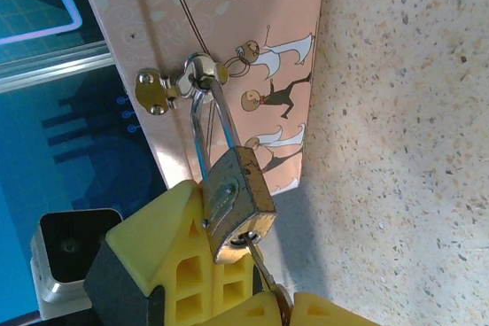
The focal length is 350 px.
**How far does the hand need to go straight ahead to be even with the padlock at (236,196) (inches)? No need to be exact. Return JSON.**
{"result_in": 1}

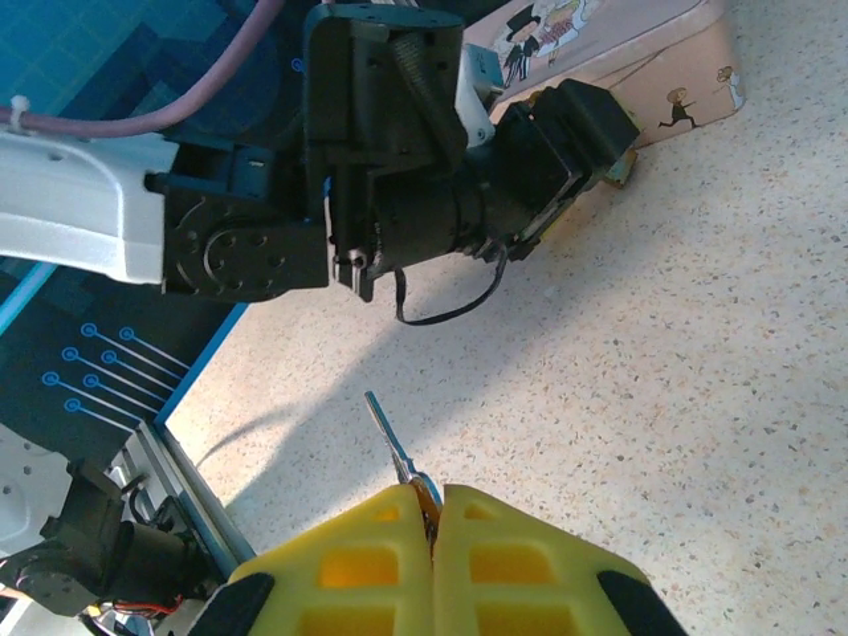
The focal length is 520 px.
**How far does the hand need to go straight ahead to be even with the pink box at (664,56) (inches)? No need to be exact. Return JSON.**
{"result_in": 12}

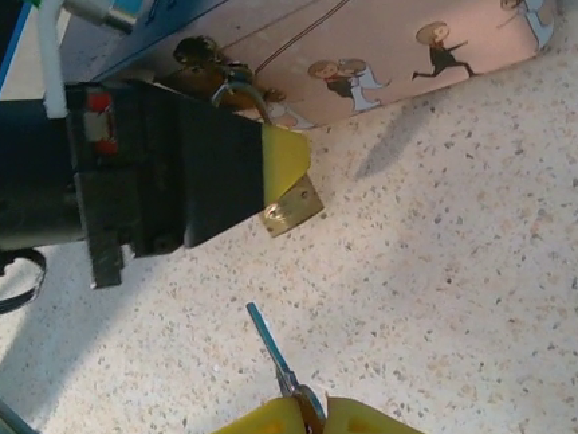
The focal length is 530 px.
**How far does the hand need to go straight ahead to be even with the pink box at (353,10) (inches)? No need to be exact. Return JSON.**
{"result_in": 5}

